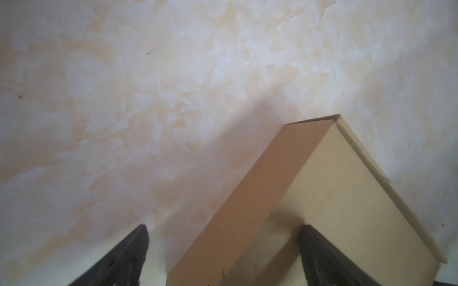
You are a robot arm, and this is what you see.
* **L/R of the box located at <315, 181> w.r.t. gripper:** right
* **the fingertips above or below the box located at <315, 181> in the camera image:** below
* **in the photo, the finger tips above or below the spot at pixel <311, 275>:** above
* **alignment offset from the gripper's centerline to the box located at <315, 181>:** 0.056 m to the right; 0.026 m up
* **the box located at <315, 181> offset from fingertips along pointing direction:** 0.013 m
